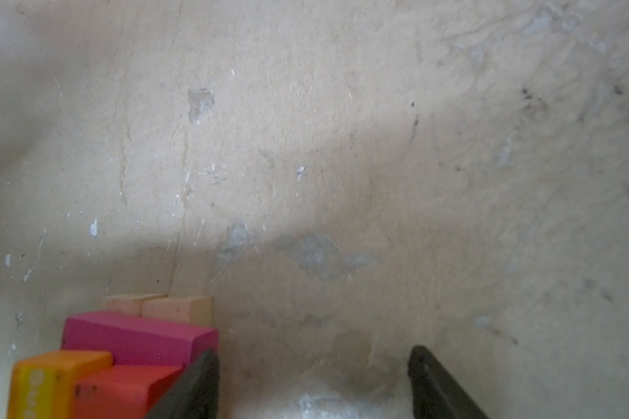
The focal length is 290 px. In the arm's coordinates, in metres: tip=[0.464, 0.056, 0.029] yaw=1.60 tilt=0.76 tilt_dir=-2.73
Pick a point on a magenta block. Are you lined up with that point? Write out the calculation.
Magenta block: at (141, 341)
Where the gripper would land if lowered vertically: (323, 352)
Error right in the image ~ -0.056 m
Error up in the image ~ 0.007 m
Image right, in the arm's axes = (cos(yaw), sin(yaw)) = (cos(1.60), sin(1.60)) = (-0.029, 1.000)
Image up, in the arm's axes = (-sin(yaw), cos(yaw)) = (-1.000, -0.029)
Move = error right * image right + error up * image up = -0.056 * (-0.029, 1.000) + 0.007 * (-1.000, -0.029) = (-0.005, -0.056) m
Target = tip + move = (0.464, 0.056) + (-0.005, -0.056) = (0.459, 0.000) m
Length of the move = sqrt((-0.005)**2 + (-0.056)**2) = 0.056 m
Lined up (within 0.02 m)? 0.056 >= 0.02, so no
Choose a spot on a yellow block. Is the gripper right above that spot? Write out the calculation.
Yellow block: at (46, 375)
Where the gripper would land if lowered vertically: (323, 352)
Error right in the image ~ -0.077 m
Error up in the image ~ -0.002 m
Image right, in the arm's axes = (cos(yaw), sin(yaw)) = (cos(1.60), sin(1.60)) = (-0.029, 1.000)
Image up, in the arm's axes = (-sin(yaw), cos(yaw)) = (-1.000, -0.029)
Move = error right * image right + error up * image up = -0.077 * (-0.029, 1.000) + (-0.002) * (-1.000, -0.029) = (0.004, -0.077) m
Target = tip + move = (0.464, 0.056) + (0.004, -0.077) = (0.468, -0.021) m
Length of the move = sqrt(0.004**2 + (-0.077)**2) = 0.077 m
Lined up (within 0.02 m)? 0.077 >= 0.02, so no
